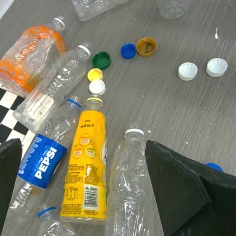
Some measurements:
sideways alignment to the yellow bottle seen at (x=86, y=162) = 4 mm right
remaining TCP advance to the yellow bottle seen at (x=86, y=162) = 67 mm
